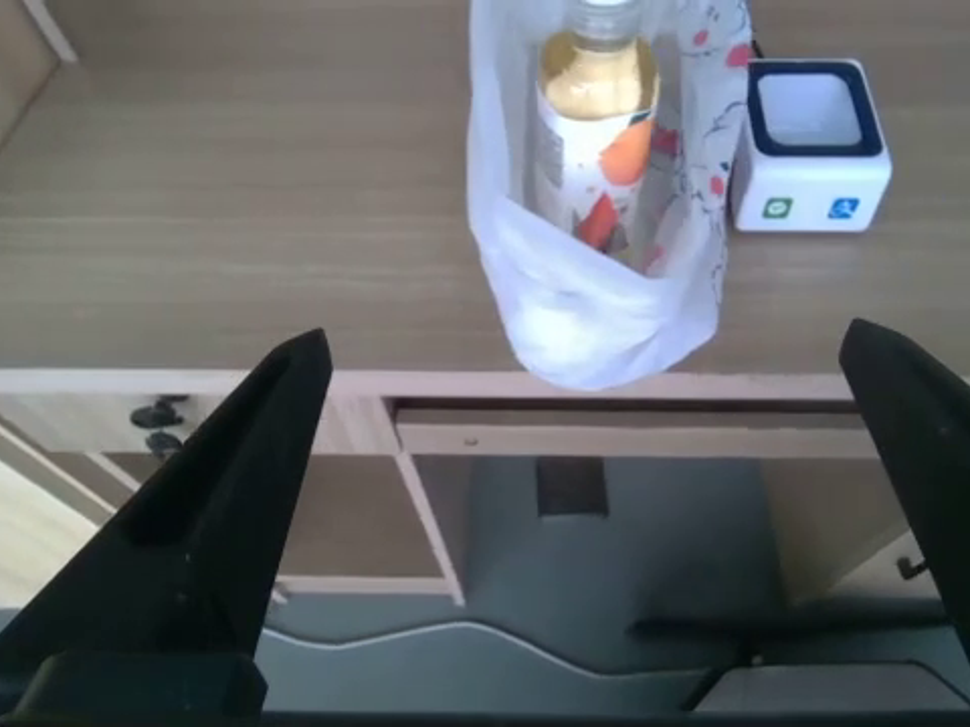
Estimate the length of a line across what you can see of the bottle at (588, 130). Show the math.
Real size: about 6.0 cm
Endpoints: (538, 129), (649, 133)
Apparent size = sqrt((649 - 538)^2 + (133 - 129)^2) = 111 px
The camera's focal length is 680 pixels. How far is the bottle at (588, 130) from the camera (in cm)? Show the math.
Distance from the camera = focal length * real size / apparent size = 680 * 6.0 / 111 = 36.8 cm
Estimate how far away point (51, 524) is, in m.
0.683
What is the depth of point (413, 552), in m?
0.948
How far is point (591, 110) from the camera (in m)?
0.345
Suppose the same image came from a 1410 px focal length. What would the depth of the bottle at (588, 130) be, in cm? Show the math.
Distance from the camera = focal length * real size / apparent size = 1410 * 6.0 / 111 = 76.2 cm
